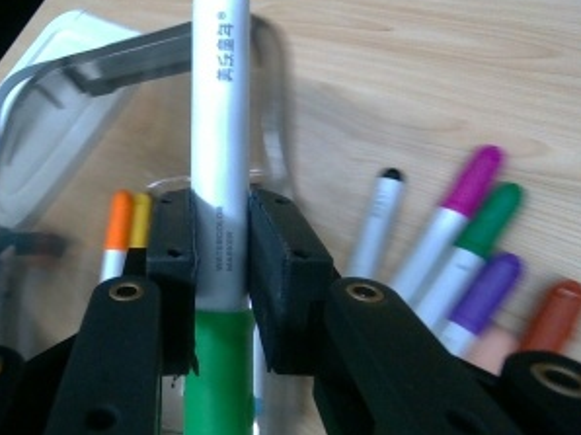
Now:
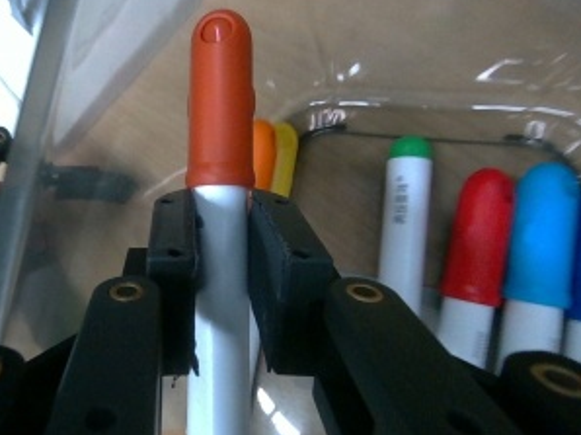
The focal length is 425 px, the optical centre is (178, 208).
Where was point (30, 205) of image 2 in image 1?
moved
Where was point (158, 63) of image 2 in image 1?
[80, 172]
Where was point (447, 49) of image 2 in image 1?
hidden
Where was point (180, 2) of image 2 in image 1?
[91, 138]
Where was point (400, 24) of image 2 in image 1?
hidden
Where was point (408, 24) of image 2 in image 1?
hidden
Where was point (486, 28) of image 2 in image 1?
hidden
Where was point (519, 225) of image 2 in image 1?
hidden
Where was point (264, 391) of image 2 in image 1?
hidden
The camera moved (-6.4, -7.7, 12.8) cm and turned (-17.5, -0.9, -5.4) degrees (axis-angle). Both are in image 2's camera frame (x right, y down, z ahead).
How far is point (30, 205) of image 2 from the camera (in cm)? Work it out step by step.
In image 1: it moved, so can't triangulate
Estimated depth ≈ 9.2 cm
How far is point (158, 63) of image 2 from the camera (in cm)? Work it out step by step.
In image 1: (80, 172)
Lens distortion: small
With the camera's turn undone = (80, 172) rotated by (17.5, 0.9, 5.4) degrees = (90, 24)
Shift in x = 90 - 158 = -68 px
Pixels from centre = 90 - 178 = -88 px
Depth = (focal length × move right - pixels from centre × move ahead) / shift = (425 × (-6.4) - (-88) × 12.8) / (-68) = (-2720 - (-1126.4)) / (-68) = -1593.6 / (-68) = 23.4 cm
